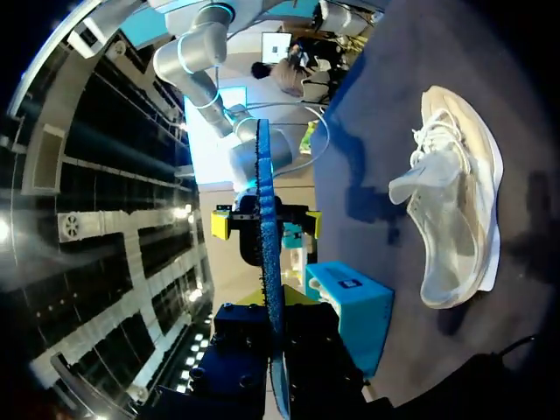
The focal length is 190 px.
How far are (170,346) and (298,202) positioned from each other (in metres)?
5.459

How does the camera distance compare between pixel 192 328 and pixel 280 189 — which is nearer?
pixel 280 189

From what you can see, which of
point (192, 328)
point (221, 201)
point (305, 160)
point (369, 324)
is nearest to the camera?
point (369, 324)

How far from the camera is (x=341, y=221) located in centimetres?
65.6

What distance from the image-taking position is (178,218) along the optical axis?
17.690 feet

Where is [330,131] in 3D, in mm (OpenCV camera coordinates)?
(213, -339, 686)

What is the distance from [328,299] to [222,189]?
205.8cm

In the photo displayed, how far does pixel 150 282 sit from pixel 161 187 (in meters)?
2.662

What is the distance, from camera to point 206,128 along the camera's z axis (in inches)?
65.44

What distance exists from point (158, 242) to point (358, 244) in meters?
5.307

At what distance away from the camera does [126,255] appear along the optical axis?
121.64 inches

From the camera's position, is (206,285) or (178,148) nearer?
(178,148)

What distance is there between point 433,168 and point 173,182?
608.2cm

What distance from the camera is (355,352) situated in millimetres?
321

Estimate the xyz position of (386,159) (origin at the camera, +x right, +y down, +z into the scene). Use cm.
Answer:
(24.9, -12.6, 36.1)

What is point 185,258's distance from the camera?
5.550m

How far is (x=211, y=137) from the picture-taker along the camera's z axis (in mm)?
1733

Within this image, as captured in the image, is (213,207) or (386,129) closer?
(386,129)

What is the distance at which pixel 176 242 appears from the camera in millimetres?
5167

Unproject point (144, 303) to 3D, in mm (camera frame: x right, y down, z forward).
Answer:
(-3342, 2226, 3344)

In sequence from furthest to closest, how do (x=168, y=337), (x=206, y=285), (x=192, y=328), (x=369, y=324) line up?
(x=206, y=285) → (x=192, y=328) → (x=168, y=337) → (x=369, y=324)

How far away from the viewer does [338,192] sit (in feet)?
2.203

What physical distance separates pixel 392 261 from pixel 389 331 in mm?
181
